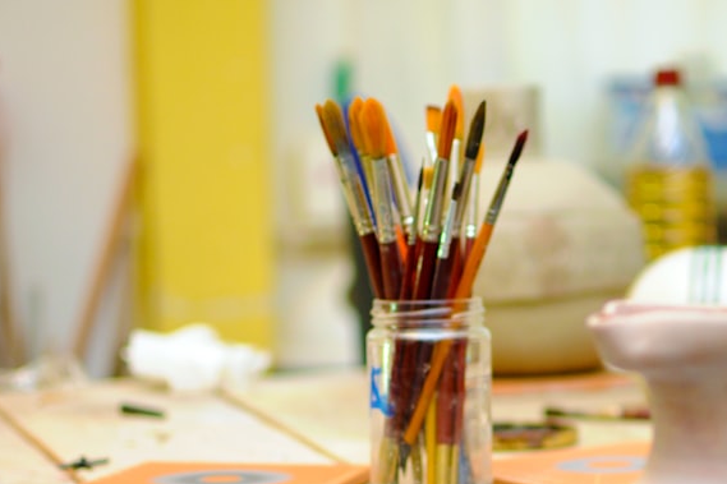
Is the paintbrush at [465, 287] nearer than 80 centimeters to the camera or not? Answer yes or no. no
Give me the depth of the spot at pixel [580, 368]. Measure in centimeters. I'd estimate 211 centimeters.
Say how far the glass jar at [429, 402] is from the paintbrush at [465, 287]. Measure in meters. It's about 0.08 meters.
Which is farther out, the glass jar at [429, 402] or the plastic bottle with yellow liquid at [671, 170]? I'd go with the plastic bottle with yellow liquid.
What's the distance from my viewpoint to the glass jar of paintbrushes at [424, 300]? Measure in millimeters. It's roughly 1388 millimeters from the lens.
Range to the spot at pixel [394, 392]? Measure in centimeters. 139 centimeters, roughly.
